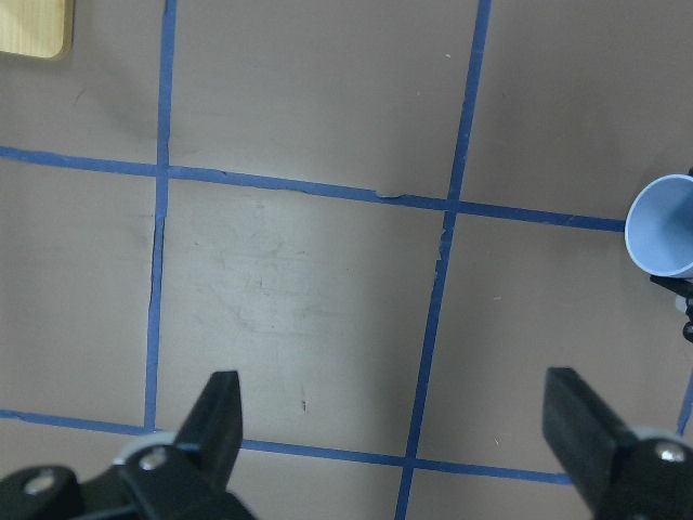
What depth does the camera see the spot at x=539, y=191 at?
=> Around 16.3 in
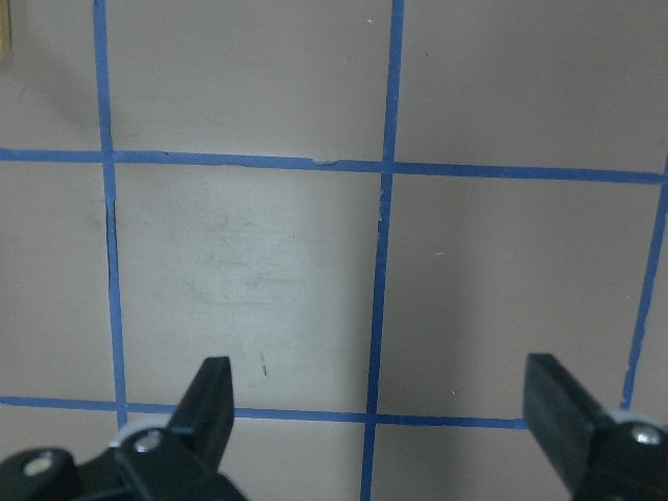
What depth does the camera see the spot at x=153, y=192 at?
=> Around 16.6 in
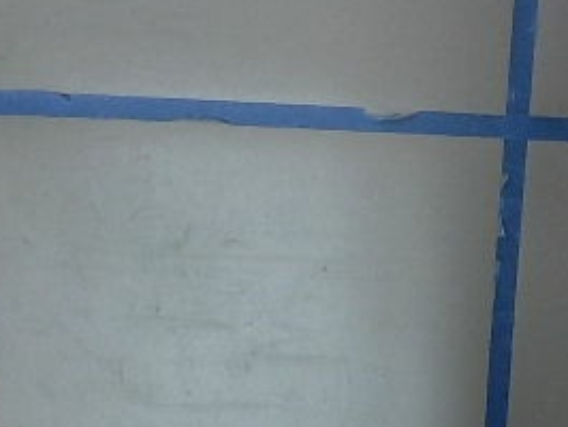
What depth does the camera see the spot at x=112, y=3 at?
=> Around 17.0 in
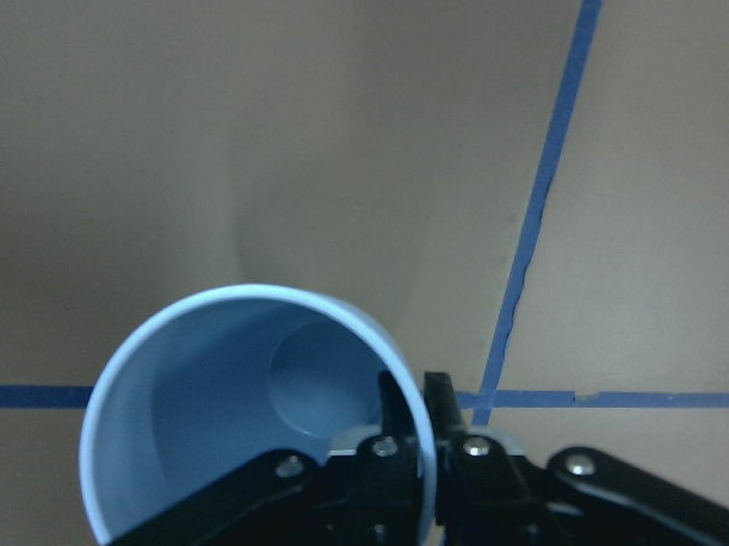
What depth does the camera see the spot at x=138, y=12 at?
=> Around 7.3 in
